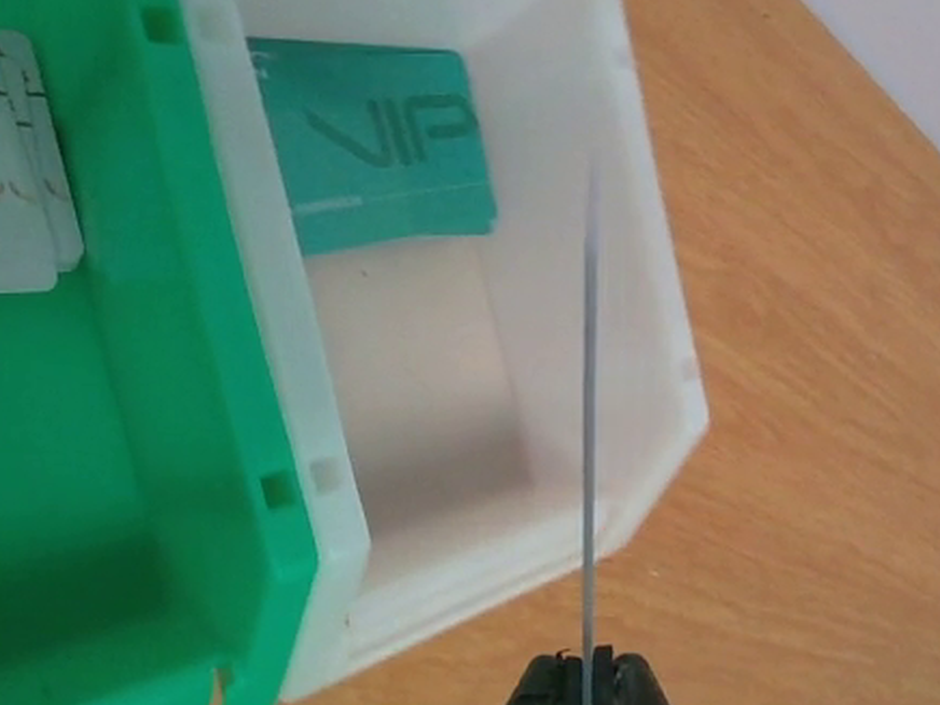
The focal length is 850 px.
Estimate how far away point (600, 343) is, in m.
0.258
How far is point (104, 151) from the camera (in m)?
0.179
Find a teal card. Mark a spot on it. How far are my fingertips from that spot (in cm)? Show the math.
Where the fingertips would meet: pixel (587, 702), depth ≈ 9.5 cm
Teal card: pixel (374, 147), depth ≈ 24.7 cm
Forward = object depth − fingertip depth = 24.7 − 9.5 = 15.2 cm
Right of the fingertips ≈ -6.2 cm
Down from the fingertips ≈ -10.9 cm
Distance = √(forward² + right² + down²) = √(15.2² + (-6.2)² + (-10.9)²) = 19.7 cm
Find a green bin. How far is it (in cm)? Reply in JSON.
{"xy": [117, 540], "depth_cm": 21.0}
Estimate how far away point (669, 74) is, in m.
0.364
